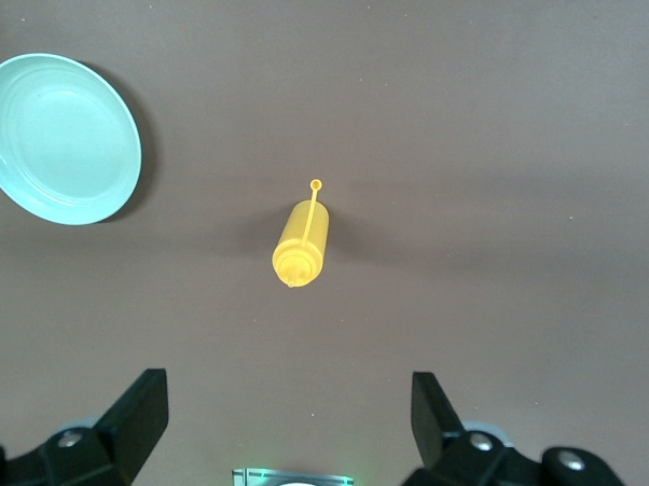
> The yellow squeeze bottle located at x=298, y=257: how far in front of the fingers, along the direction the hand points in m? A rough figure will do. Answer in a sentence.
The forward distance from the fingertips along the gripper's pointing direction to the yellow squeeze bottle located at x=298, y=257 is 0.21 metres.
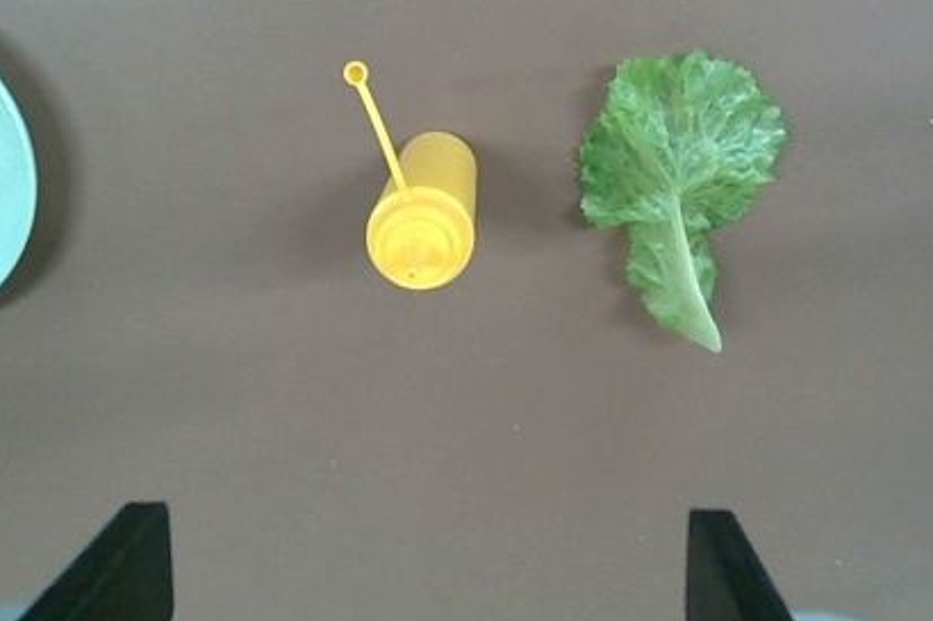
> The yellow squeeze bottle located at x=422, y=226: how far in front of the fingers, along the direction the hand points in m? A rough figure will do. Answer in a sentence.
The forward distance from the fingertips along the gripper's pointing direction to the yellow squeeze bottle located at x=422, y=226 is 0.21 metres.
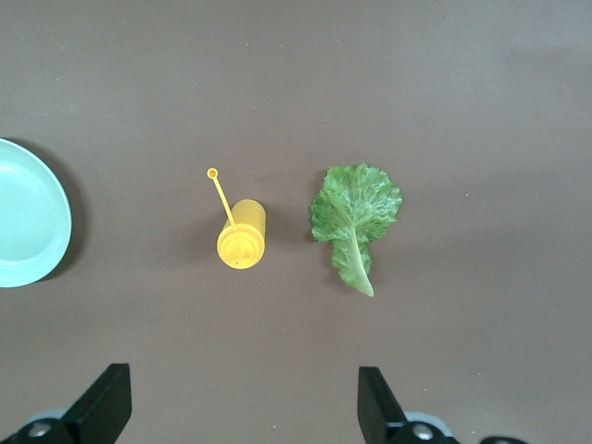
> The yellow squeeze bottle located at x=241, y=241: how far in front of the fingers, along the direction the hand points in m? A rough figure will do. Answer in a sentence.
The forward distance from the fingertips along the gripper's pointing direction to the yellow squeeze bottle located at x=241, y=241 is 0.21 metres.
